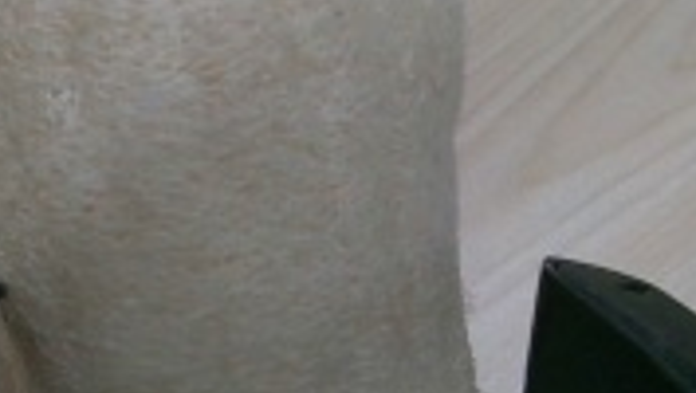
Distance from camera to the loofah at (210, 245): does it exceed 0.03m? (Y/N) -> Y
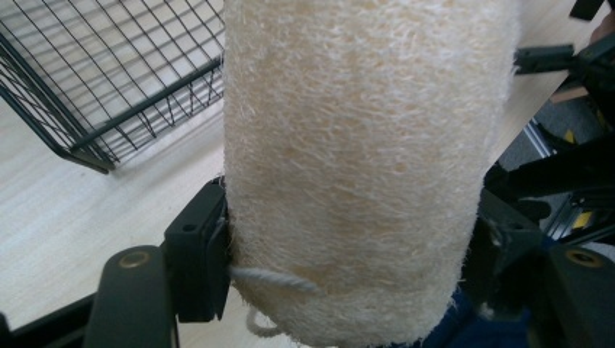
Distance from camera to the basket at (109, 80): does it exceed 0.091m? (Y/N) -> Y
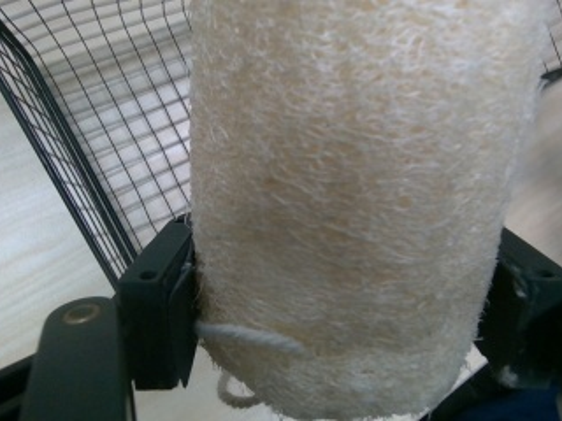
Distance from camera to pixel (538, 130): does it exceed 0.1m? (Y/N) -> Y
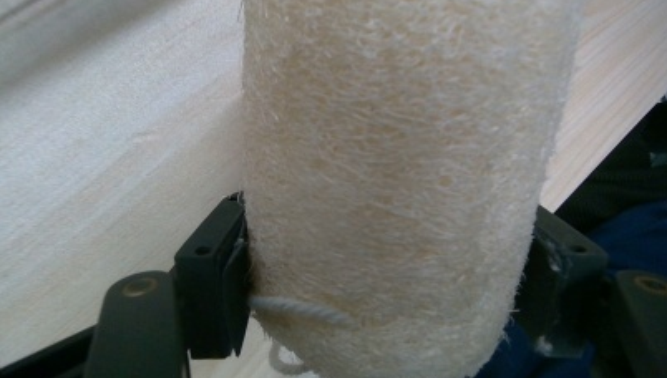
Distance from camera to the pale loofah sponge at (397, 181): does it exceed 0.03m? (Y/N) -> Y
